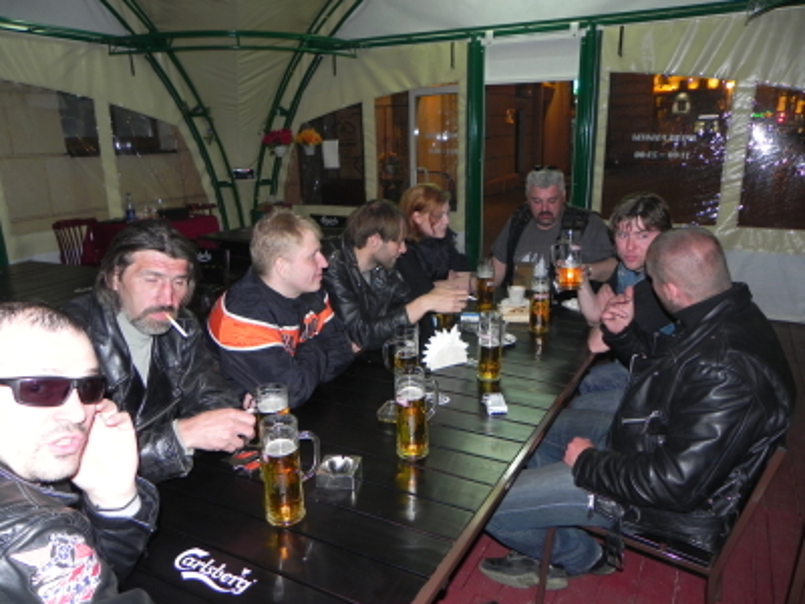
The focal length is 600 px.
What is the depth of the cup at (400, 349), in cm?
172.5
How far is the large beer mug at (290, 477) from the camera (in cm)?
113.5
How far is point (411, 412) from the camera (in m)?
1.369
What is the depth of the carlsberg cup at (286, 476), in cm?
113.5
